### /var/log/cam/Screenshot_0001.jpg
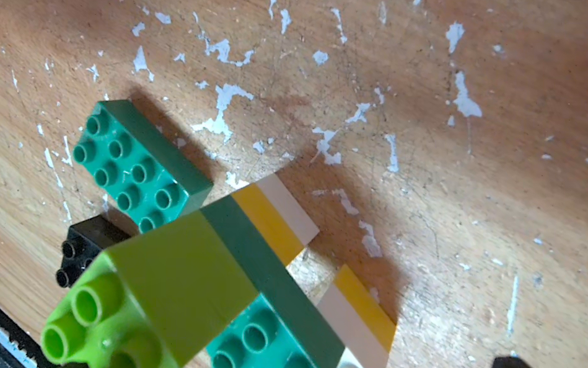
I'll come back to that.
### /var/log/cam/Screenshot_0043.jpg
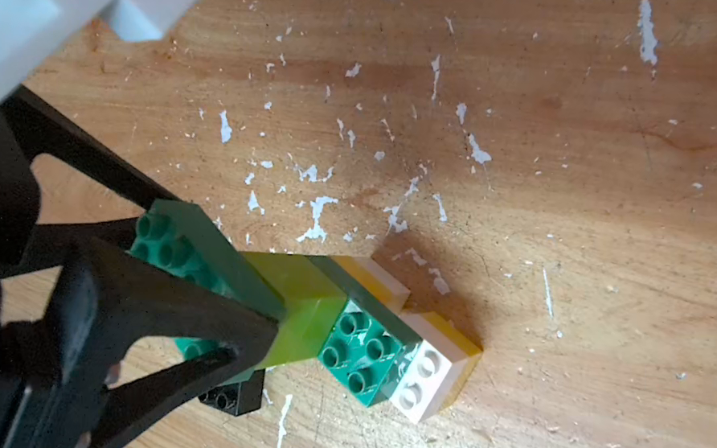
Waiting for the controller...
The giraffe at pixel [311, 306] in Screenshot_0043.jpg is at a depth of 22.0 cm.
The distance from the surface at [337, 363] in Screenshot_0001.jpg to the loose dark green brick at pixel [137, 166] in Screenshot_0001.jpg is 11.5 cm.
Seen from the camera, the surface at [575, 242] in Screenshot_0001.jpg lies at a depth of 14.8 cm.
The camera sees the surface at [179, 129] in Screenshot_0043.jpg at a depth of 39.1 cm.
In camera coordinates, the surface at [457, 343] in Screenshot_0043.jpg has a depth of 24.9 cm.
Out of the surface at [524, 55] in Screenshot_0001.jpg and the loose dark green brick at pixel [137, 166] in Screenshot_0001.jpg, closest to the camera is the surface at [524, 55] in Screenshot_0001.jpg.
